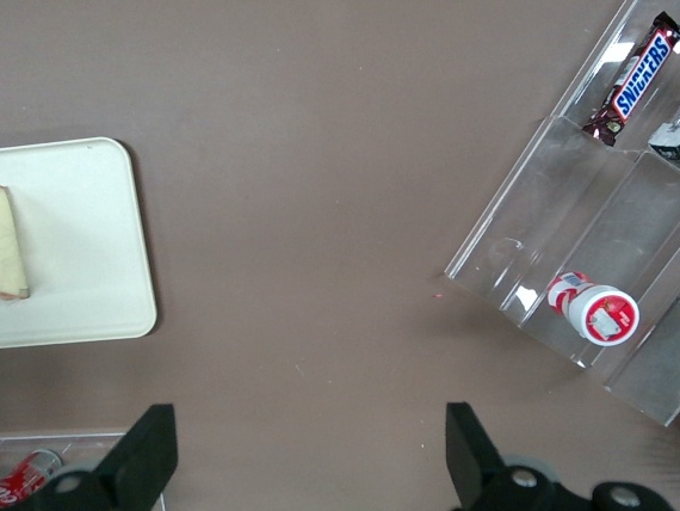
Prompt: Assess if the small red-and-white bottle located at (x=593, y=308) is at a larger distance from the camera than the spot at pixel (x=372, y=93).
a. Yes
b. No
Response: b

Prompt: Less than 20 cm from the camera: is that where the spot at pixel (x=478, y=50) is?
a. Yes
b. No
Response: b

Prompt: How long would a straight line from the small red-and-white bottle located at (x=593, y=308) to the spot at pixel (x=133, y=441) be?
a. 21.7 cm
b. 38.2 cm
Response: b

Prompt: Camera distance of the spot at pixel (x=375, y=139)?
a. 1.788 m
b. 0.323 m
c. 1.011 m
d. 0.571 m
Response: d

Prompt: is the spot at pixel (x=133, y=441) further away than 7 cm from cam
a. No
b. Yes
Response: b

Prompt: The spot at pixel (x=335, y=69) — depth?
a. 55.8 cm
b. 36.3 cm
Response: a

